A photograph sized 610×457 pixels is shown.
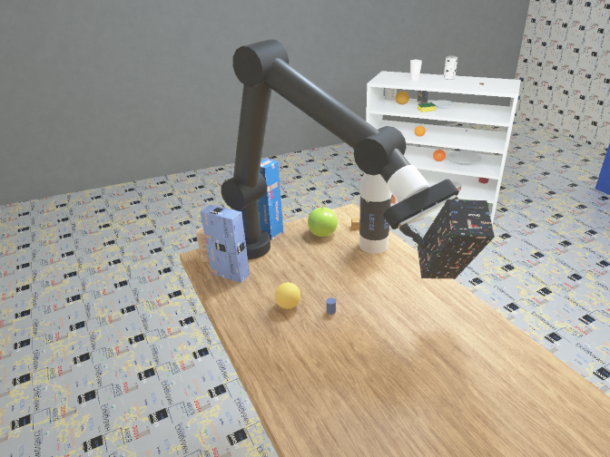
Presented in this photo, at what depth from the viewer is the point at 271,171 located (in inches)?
45.64

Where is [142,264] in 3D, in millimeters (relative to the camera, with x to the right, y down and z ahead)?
(-910, 200, 2598)

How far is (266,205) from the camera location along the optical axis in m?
1.20

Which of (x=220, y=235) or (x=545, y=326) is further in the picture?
(x=545, y=326)

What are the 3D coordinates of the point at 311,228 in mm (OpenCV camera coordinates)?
(18, 1, 1224)

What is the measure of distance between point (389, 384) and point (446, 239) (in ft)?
0.92

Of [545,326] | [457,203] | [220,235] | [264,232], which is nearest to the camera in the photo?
[457,203]

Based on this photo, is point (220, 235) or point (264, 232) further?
point (264, 232)

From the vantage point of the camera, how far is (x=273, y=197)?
3.923 ft

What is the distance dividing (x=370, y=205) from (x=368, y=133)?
0.24 m

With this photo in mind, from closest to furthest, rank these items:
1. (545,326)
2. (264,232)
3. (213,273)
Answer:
(213,273) → (264,232) → (545,326)

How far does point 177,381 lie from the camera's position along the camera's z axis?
1.88 metres

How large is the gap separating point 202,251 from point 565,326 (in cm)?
172.1

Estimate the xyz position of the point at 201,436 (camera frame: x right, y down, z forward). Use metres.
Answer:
(-0.370, 0.747, 1.662)

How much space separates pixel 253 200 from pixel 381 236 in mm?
329

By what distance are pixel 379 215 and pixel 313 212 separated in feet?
0.64

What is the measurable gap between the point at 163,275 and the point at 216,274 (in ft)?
4.89

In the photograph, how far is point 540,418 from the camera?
75.0cm

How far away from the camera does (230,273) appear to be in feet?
3.59

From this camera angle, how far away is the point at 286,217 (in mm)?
2982

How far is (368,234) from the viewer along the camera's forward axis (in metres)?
1.15

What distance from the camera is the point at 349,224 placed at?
1301 mm
